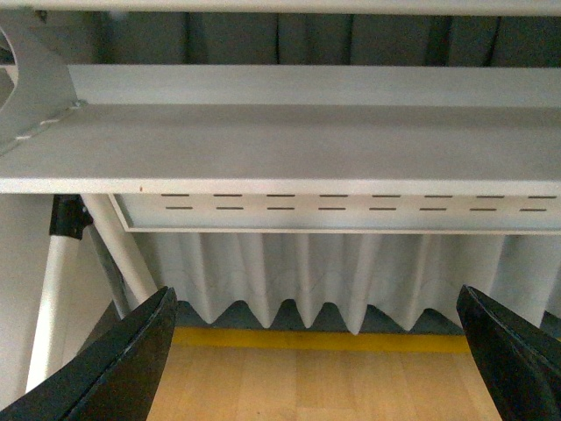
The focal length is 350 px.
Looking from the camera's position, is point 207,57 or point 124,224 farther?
point 207,57

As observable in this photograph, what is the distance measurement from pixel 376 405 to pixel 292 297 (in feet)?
0.902

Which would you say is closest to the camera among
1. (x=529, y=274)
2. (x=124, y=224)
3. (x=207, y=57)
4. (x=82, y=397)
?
(x=82, y=397)

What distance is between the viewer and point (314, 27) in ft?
1.854

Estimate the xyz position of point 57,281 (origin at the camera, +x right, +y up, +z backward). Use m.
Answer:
(-0.328, -0.098, -0.510)

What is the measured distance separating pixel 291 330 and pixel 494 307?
83.8 cm

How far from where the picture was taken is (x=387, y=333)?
0.867 metres

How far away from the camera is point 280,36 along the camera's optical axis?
1.833ft

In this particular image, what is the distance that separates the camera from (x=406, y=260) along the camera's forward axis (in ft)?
2.365

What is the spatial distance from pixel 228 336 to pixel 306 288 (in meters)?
0.266

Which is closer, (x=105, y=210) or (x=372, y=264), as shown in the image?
(x=105, y=210)

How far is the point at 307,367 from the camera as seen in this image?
2.577ft

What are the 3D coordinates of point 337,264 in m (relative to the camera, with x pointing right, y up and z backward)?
(0.122, -0.103, -0.739)

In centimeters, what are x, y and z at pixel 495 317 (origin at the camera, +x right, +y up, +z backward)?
(5.1, -2.4, -8.2)

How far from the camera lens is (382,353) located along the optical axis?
0.819 m

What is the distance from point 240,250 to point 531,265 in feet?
1.933

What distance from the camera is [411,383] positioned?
0.745 m

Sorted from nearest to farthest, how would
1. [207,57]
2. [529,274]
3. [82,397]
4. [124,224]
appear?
[82,397] → [124,224] → [207,57] → [529,274]

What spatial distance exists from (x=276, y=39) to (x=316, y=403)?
0.687 m

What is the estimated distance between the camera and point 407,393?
72.4cm

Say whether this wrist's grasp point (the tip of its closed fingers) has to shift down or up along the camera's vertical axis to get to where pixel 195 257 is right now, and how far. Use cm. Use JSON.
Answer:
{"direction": "down", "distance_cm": 6.4}

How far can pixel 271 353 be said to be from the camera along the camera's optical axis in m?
0.821

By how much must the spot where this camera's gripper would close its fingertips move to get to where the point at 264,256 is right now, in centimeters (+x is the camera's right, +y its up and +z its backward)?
(-4.1, -6.1, -60.3)

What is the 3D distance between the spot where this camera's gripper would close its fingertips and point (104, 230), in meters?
0.540

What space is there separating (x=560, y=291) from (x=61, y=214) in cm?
89.4

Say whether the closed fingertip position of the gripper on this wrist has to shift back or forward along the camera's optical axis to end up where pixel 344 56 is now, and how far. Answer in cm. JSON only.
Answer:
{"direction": "forward", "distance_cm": 48.6}
